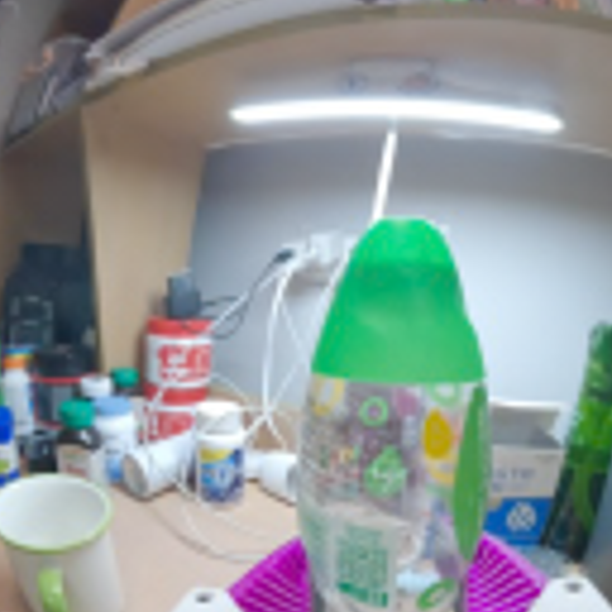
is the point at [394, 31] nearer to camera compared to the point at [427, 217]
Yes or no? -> yes
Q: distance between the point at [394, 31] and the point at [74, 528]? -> about 44.6 cm
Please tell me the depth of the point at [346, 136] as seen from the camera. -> about 59.8 cm
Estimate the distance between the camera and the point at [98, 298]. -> about 51.7 cm
